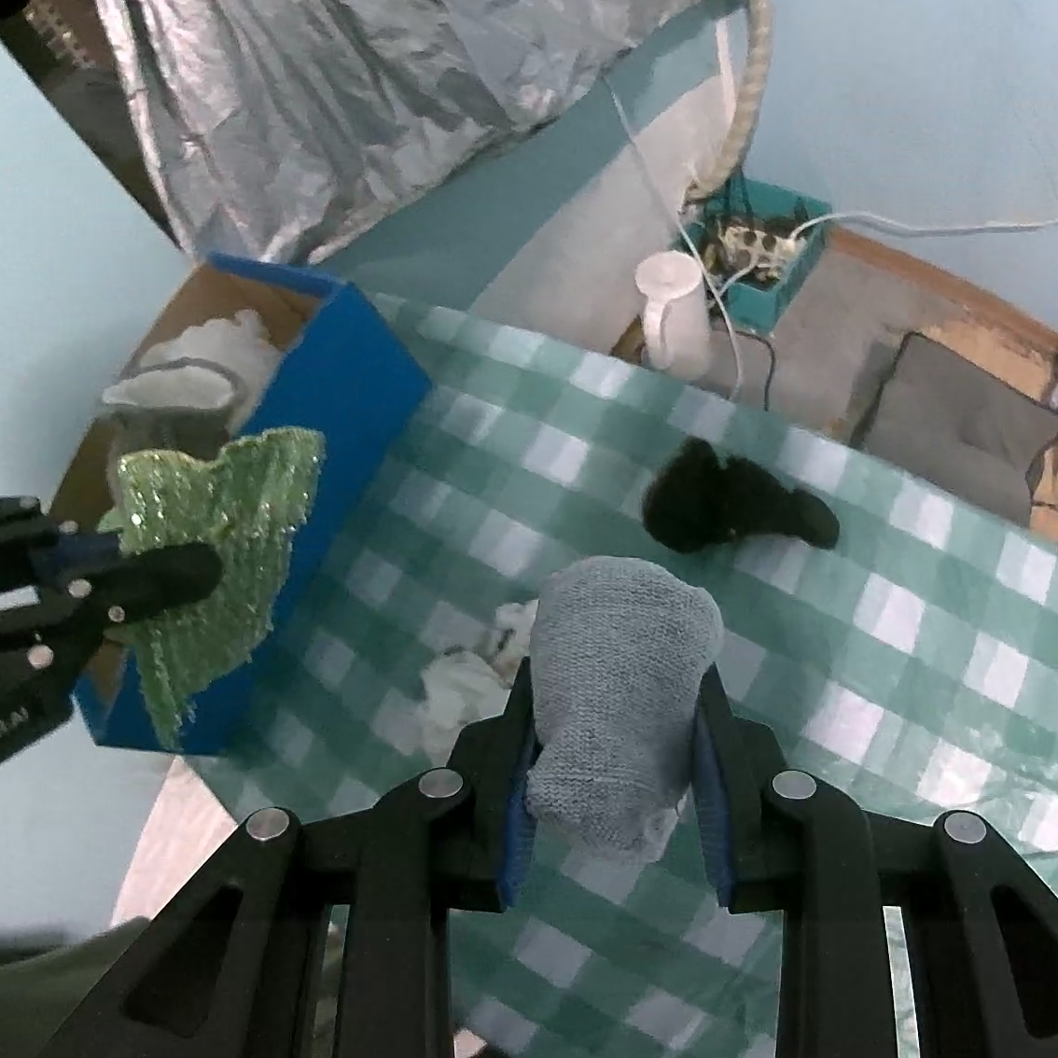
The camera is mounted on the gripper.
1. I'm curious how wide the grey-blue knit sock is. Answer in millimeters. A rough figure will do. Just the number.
28
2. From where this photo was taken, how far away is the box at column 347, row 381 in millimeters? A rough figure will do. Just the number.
302
